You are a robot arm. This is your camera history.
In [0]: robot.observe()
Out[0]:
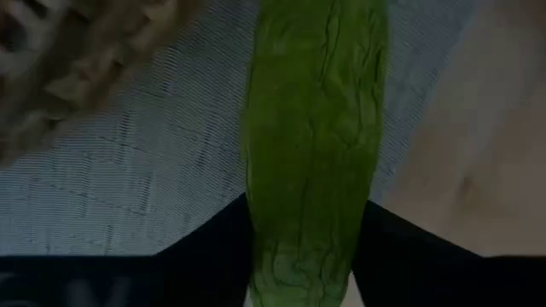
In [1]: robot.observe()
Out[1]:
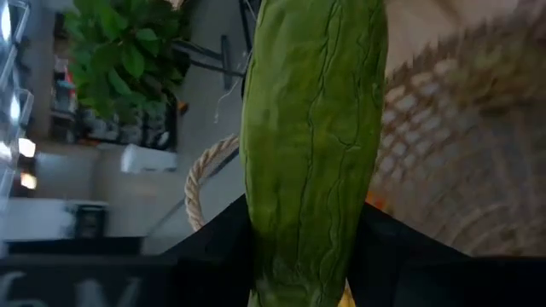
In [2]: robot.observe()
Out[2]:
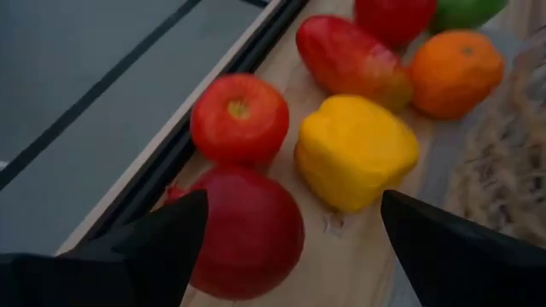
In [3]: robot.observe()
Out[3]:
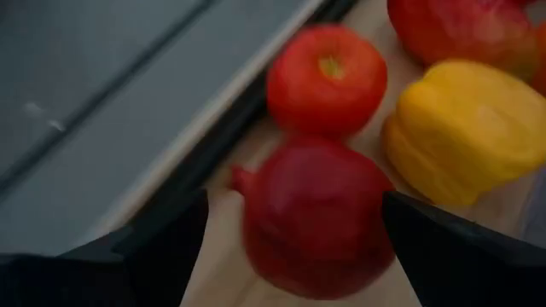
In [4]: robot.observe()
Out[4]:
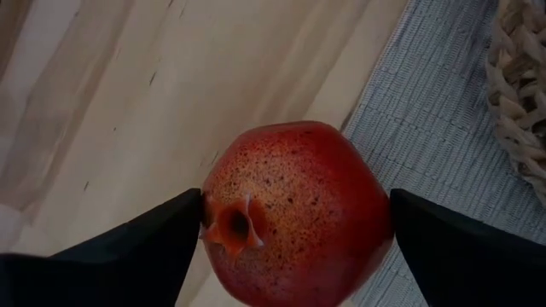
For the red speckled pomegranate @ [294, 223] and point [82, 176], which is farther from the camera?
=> point [82, 176]
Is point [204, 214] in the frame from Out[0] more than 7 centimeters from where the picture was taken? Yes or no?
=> yes
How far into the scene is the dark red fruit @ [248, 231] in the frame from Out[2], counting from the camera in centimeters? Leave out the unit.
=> 12.5
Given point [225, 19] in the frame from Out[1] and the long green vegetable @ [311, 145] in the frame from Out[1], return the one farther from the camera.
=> point [225, 19] in the frame from Out[1]
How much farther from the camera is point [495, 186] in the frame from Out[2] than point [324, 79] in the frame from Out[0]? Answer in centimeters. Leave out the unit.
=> 7.6
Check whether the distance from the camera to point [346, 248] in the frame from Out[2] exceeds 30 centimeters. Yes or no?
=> no
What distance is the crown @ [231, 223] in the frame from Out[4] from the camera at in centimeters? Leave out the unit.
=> 9.1
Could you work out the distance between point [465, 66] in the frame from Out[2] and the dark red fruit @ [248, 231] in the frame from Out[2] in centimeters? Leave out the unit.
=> 21.3
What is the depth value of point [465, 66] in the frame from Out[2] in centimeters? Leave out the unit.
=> 21.5
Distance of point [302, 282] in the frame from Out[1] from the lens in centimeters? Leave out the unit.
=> 8.3
